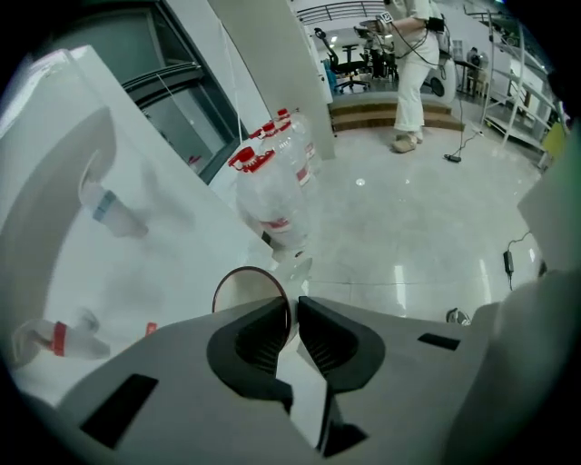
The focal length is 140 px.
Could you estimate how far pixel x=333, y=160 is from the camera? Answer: 42.9 in
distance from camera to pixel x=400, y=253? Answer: 21.2 in
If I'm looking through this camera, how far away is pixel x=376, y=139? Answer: 42.4 in
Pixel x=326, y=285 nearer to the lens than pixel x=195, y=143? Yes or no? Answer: Yes
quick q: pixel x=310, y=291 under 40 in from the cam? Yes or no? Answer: Yes
